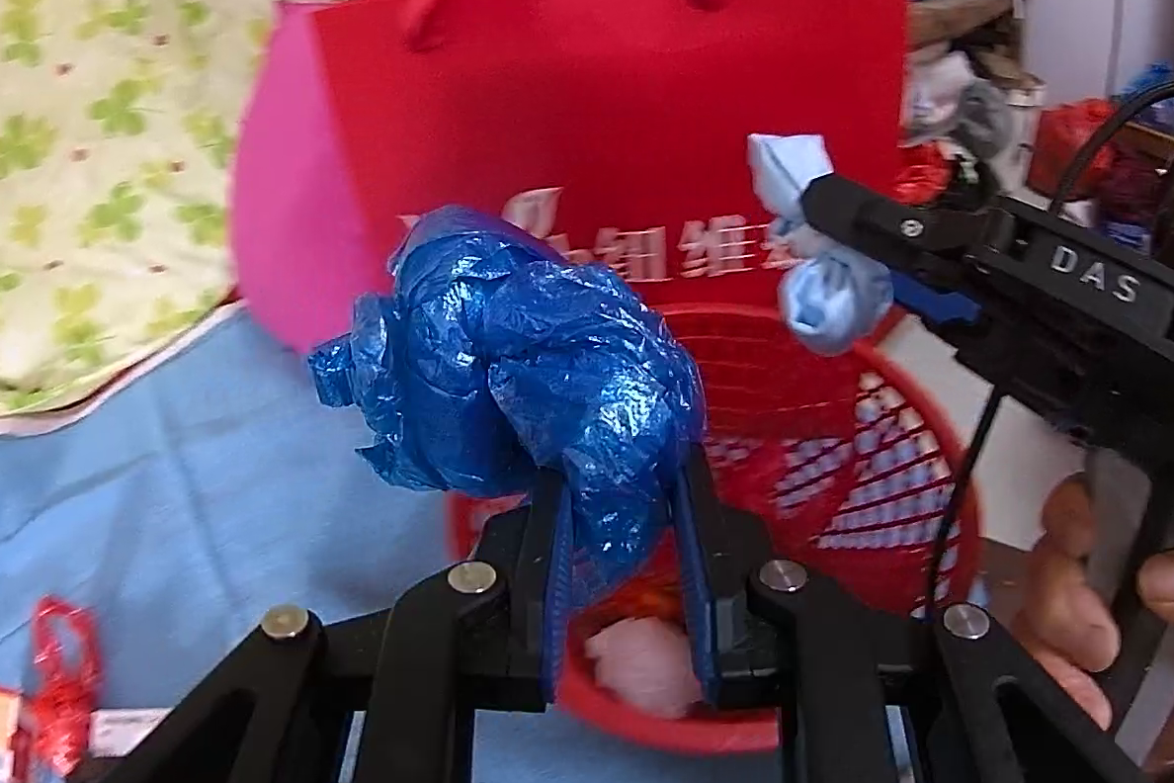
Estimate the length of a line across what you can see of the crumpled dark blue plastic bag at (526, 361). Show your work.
Real span ≈ 5.3 cm
Edge pixels: (463, 491), (573, 266)
Span in pixels = sqrt((573 - 463)^2 + (491 - 266)^2) = 250 px
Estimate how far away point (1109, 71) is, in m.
1.46
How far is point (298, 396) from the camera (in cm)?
52.0
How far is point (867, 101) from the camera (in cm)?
28.1
